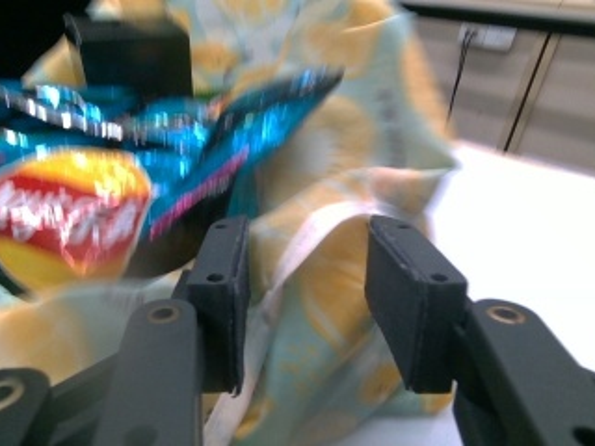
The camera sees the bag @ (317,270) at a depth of 14 cm.
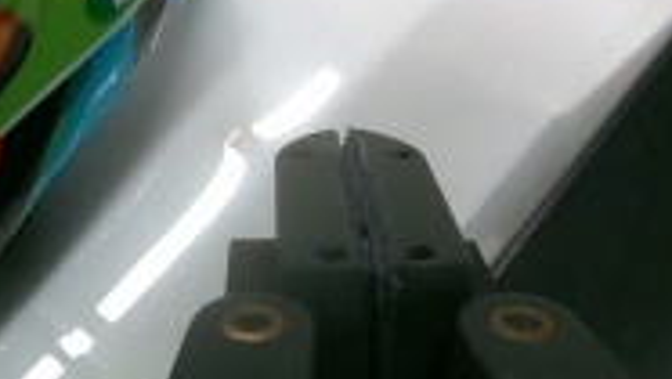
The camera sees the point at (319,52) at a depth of 17 cm.
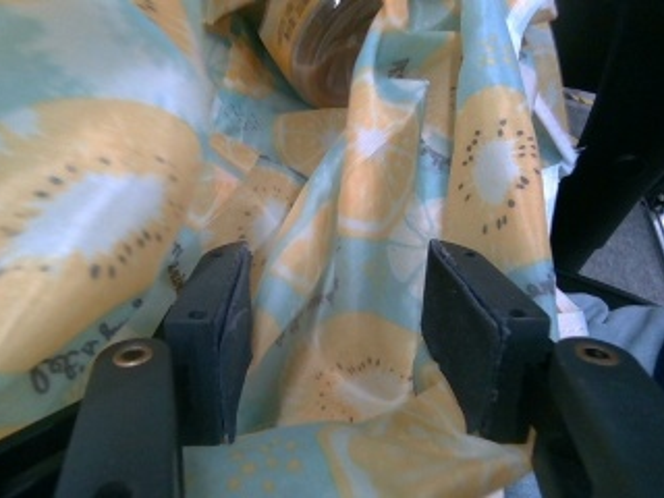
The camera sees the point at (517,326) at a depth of 7 cm.
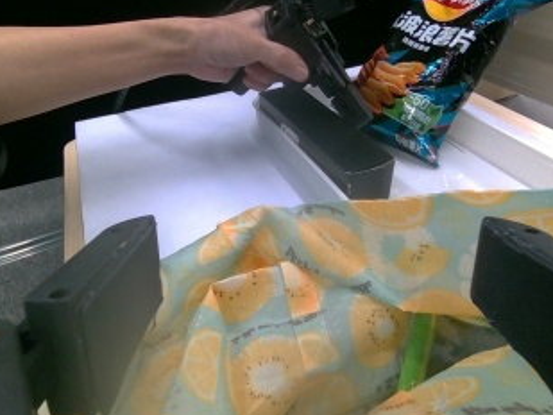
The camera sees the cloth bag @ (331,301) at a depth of 21 cm.
